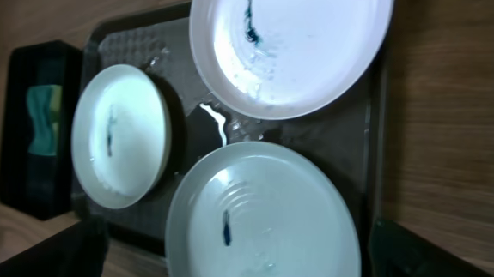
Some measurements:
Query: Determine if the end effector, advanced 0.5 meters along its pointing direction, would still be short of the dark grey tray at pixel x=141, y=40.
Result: no
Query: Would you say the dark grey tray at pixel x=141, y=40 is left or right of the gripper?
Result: left
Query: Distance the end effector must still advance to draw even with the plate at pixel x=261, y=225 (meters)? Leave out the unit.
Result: 0.128
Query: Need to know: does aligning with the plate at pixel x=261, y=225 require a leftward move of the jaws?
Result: no
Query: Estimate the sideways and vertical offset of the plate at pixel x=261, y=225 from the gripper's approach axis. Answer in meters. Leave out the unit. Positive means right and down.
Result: [0.020, 0.121]
